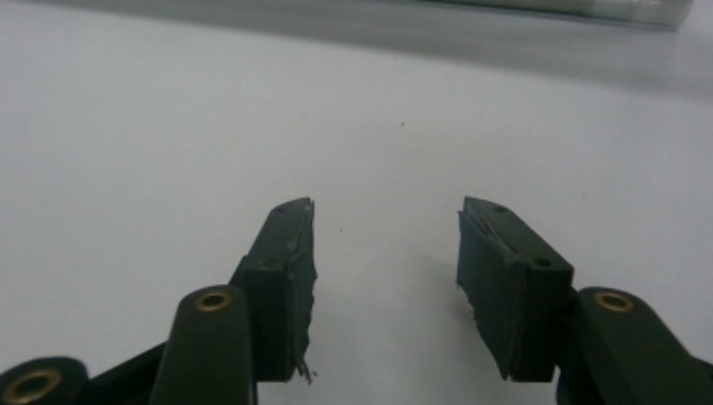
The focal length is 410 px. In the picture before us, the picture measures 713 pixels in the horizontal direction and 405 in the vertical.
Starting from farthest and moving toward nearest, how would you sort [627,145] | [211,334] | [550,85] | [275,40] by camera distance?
[275,40], [550,85], [627,145], [211,334]

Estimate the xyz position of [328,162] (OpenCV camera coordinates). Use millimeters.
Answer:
(-11, -15, 154)

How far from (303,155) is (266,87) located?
1.90 inches

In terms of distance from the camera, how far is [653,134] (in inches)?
5.44

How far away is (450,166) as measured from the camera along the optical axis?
0.144 metres

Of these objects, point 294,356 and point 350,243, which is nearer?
point 294,356

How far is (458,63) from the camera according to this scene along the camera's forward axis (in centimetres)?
17.4

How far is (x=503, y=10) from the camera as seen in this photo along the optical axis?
188 mm

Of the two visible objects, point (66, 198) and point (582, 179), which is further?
point (66, 198)

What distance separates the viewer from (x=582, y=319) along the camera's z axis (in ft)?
0.211

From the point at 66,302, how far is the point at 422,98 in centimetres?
15.0

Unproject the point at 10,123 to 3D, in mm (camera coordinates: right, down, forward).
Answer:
(-175, -40, 204)

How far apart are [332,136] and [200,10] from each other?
0.456 feet

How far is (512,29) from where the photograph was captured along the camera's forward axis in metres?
0.180

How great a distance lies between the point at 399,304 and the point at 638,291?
0.065 meters

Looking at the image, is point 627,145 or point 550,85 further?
point 550,85

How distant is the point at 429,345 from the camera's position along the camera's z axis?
11.2cm

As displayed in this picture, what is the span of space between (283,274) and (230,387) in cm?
2.2

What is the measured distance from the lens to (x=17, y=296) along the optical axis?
0.469 feet

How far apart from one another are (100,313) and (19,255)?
0.051 m

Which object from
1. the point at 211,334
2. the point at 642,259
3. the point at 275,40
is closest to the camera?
the point at 211,334

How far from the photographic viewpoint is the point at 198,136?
0.574ft

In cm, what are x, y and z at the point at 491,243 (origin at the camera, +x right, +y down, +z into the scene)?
(2.6, 0.8, 7.9)
